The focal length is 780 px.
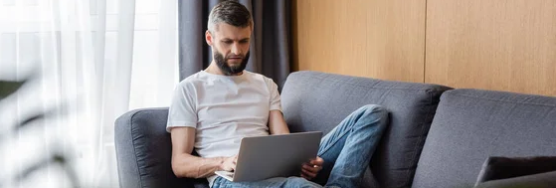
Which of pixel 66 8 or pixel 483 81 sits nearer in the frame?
pixel 483 81

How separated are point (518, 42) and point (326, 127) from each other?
0.72 metres

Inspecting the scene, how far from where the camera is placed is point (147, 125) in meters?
2.75

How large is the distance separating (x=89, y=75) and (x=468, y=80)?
1.79 m

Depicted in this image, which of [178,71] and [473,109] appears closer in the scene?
[473,109]

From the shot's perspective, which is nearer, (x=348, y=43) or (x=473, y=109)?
(x=473, y=109)

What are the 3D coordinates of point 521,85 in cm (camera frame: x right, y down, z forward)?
(78, -3, 249)

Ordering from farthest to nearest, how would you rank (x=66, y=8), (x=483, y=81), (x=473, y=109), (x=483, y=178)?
(x=66, y=8)
(x=483, y=81)
(x=473, y=109)
(x=483, y=178)

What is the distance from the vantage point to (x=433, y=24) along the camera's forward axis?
2.90 m

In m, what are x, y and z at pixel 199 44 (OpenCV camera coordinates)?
(-0.38, -0.24, 3.80)

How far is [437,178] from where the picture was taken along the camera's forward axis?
2.25 metres

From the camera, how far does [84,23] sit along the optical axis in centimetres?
357

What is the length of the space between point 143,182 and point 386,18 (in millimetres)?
1223

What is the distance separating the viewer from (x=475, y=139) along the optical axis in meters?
2.17

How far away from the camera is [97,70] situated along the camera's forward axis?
3.63 metres

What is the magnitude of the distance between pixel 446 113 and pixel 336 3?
4.72 feet

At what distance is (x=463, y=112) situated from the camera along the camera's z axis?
2273 millimetres

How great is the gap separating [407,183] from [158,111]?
0.95 meters

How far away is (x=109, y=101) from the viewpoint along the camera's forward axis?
12.1 feet

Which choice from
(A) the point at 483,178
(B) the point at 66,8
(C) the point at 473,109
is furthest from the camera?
(B) the point at 66,8

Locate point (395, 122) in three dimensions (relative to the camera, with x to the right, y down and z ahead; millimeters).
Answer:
(373, 92, 2483)

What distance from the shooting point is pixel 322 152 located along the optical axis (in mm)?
2641

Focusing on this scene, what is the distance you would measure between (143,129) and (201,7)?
3.92 ft
